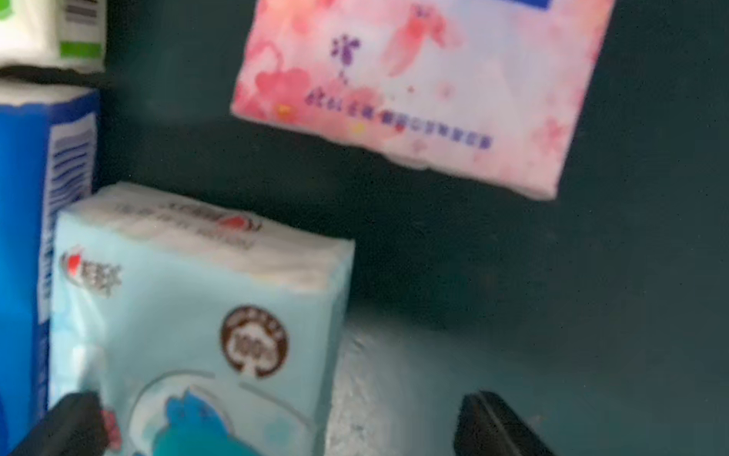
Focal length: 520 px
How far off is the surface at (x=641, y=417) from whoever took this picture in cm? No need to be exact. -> 14 cm
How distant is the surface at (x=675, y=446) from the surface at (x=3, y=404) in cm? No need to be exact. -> 14 cm
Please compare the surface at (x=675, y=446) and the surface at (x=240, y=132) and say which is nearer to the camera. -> the surface at (x=240, y=132)
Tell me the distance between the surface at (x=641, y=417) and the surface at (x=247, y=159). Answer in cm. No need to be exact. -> 10 cm
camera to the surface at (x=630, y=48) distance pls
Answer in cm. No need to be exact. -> 12 cm
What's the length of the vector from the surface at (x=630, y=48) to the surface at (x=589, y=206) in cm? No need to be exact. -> 3 cm
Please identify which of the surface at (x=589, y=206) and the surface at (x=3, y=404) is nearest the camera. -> the surface at (x=3, y=404)
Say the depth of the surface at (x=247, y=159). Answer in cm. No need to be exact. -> 11 cm
